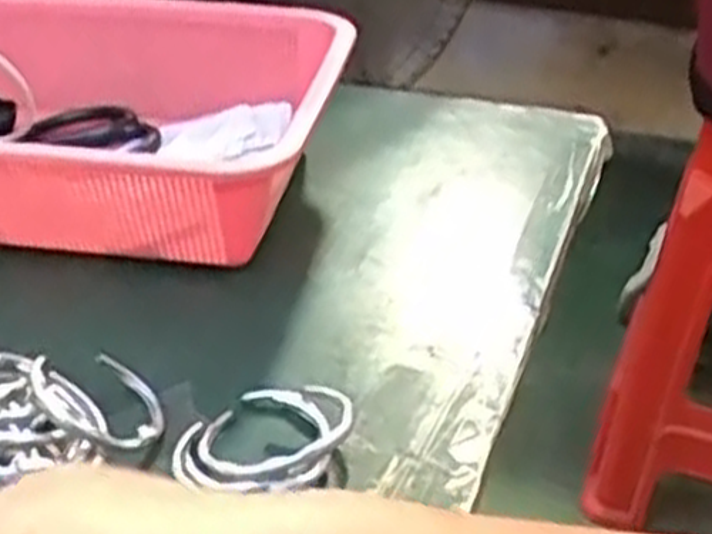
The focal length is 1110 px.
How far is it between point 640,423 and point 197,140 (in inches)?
34.40

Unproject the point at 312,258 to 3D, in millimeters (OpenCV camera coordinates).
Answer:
(-24, -5, 603)

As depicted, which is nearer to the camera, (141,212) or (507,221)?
(141,212)

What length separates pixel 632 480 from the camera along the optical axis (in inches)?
56.27

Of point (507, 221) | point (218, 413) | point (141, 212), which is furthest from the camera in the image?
point (507, 221)

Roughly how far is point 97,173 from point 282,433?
0.167 m

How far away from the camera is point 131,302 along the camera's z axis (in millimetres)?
571

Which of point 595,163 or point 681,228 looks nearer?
point 595,163

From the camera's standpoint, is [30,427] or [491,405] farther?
[491,405]

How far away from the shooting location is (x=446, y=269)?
1.962 feet

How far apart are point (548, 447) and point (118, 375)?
1.161 meters

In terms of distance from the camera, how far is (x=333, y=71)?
58.8 cm

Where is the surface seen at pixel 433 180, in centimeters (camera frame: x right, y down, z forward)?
(4.7, -5.2, 67.0)

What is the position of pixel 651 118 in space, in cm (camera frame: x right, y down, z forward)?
(58.1, -29.2, 220.6)

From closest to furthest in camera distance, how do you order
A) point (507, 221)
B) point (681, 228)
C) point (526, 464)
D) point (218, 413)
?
point (218, 413), point (507, 221), point (681, 228), point (526, 464)

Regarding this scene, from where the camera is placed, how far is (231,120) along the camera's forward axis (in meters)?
0.691

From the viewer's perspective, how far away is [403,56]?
102.4 centimetres

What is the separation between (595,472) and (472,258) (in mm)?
934

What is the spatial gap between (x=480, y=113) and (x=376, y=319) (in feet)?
0.764

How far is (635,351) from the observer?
4.761 ft

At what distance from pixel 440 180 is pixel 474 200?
2.9cm

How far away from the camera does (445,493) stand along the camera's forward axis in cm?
46.0

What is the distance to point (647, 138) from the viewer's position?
2.166 metres
